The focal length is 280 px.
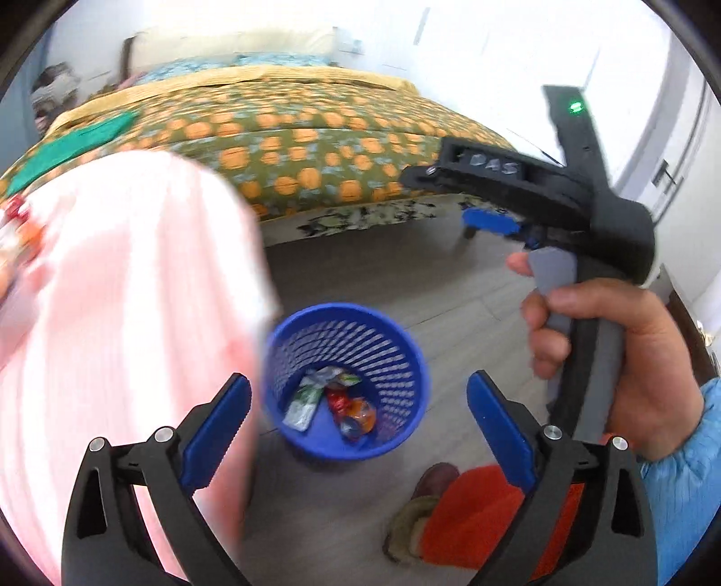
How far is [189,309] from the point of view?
154 mm

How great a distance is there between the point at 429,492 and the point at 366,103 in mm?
1034

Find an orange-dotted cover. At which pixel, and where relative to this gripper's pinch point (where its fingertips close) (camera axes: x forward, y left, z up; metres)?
(288, 138), offset (0.323, 0.138, 0.350)

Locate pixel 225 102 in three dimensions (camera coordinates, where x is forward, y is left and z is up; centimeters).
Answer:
(50.1, 34.0, 50.8)

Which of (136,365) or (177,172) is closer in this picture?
(136,365)

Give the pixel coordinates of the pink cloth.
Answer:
(117,316)

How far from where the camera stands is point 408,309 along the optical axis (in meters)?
0.83

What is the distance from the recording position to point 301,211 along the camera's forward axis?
512 millimetres

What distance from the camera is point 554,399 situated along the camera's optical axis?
0.12m

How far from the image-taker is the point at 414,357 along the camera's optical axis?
0.43 meters

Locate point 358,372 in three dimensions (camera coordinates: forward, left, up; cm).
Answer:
(56.8, 0.3, -14.6)

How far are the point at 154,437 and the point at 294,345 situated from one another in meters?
0.41

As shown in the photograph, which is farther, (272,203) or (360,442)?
(360,442)

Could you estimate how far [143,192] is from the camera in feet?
0.73

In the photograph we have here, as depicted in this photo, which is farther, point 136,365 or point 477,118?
point 477,118

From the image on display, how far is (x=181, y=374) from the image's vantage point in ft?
0.42

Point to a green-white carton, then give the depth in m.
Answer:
[304, 402], 0.549 m

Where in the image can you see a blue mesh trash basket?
(408, 361)

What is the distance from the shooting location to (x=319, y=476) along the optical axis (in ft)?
1.64

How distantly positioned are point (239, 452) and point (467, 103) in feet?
7.25

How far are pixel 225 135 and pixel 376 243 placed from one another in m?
0.69
